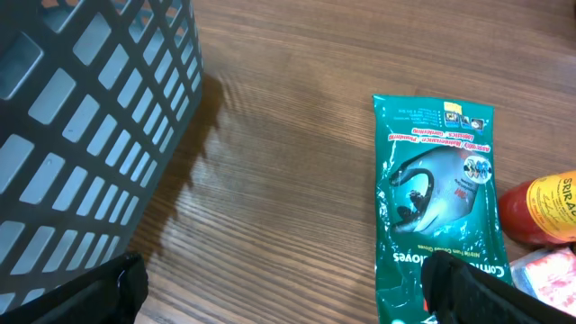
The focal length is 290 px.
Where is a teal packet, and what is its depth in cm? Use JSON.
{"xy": [436, 211], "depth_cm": 29.7}
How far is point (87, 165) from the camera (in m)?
0.186
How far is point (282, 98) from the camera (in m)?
0.361
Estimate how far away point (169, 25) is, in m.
0.219
